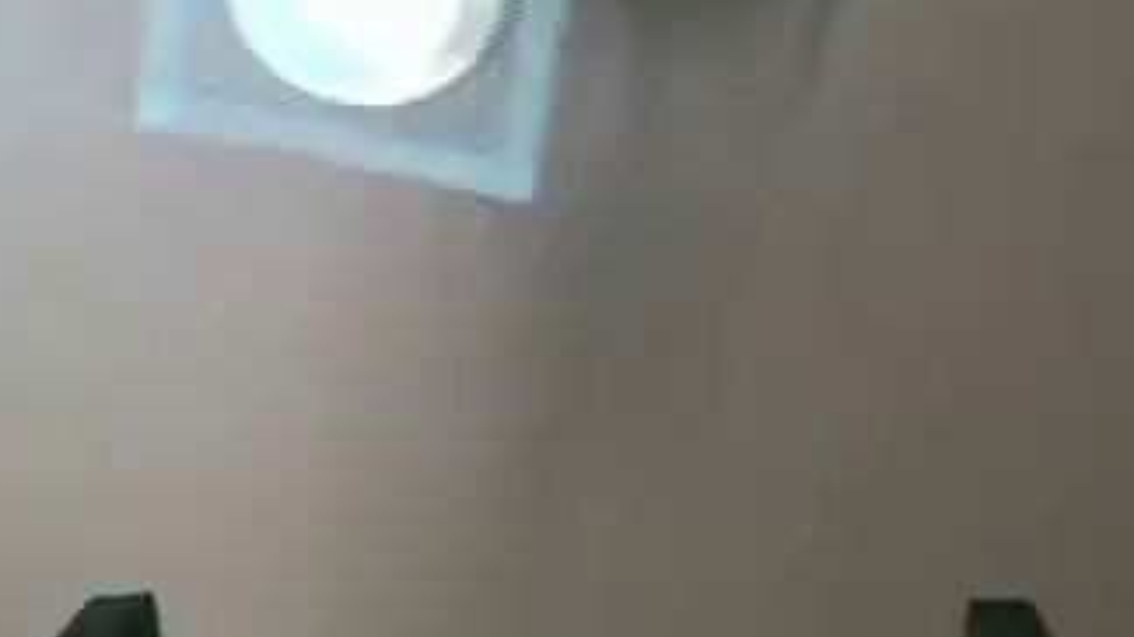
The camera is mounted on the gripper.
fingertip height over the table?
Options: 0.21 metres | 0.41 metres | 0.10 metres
0.41 metres
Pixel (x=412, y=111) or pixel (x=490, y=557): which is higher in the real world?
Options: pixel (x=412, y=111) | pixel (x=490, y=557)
pixel (x=412, y=111)
